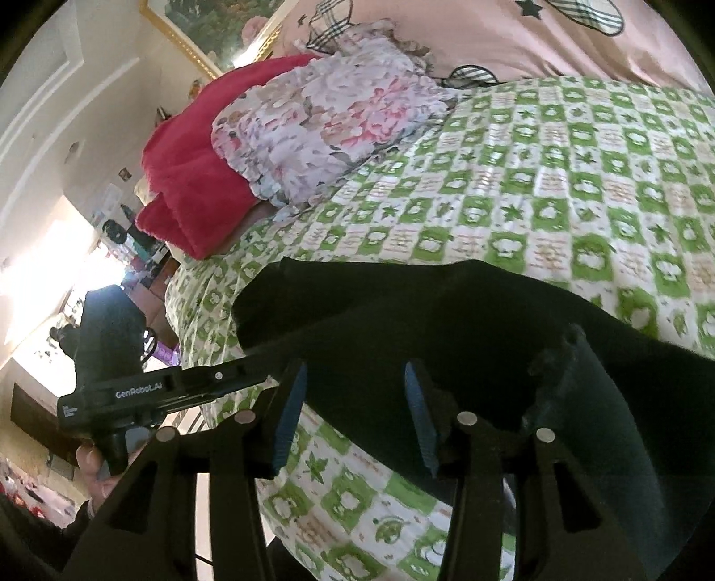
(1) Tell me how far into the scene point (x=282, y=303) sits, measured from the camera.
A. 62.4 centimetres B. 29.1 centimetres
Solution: B
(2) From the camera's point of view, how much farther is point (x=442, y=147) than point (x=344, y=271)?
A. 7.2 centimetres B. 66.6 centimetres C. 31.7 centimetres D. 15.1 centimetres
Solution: A
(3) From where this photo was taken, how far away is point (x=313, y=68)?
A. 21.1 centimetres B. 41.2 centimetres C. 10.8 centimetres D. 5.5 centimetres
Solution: B
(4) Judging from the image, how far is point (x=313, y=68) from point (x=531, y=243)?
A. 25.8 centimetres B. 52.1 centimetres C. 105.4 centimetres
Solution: B
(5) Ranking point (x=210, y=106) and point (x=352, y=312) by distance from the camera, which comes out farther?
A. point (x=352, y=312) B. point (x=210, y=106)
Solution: B
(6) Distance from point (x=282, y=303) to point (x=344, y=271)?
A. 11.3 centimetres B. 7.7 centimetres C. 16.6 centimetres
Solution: B
